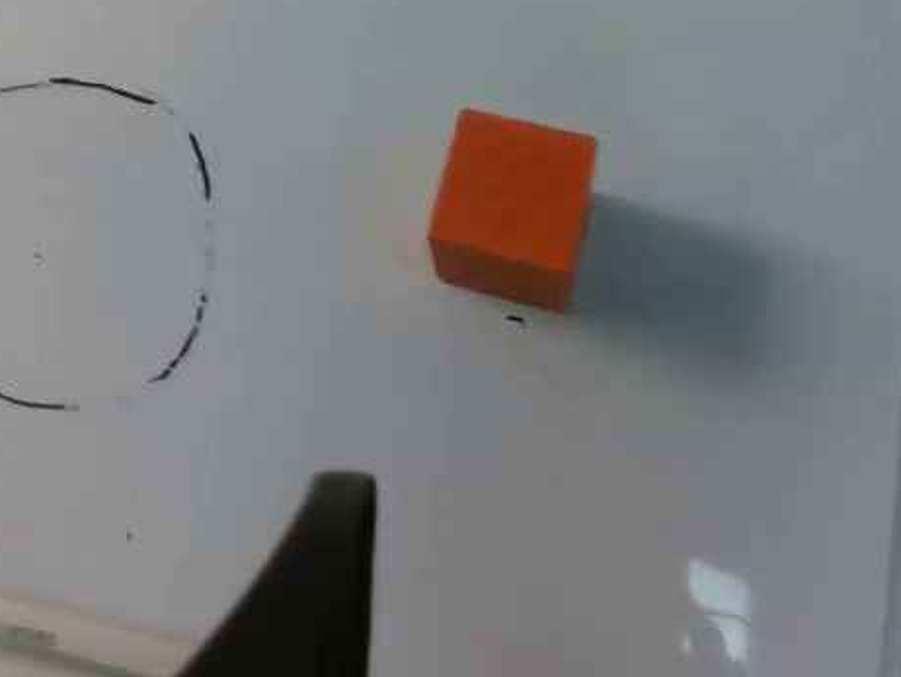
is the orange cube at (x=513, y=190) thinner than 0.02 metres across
No
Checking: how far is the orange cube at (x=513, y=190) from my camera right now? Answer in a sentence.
The distance between the lens and the orange cube at (x=513, y=190) is 39.3 centimetres.
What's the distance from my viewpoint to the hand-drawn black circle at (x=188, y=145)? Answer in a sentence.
The hand-drawn black circle at (x=188, y=145) sits 47.3 centimetres from the camera.
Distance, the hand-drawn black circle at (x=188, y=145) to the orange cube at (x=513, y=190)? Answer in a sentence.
The vector from the hand-drawn black circle at (x=188, y=145) to the orange cube at (x=513, y=190) has a length of 14.8 centimetres.
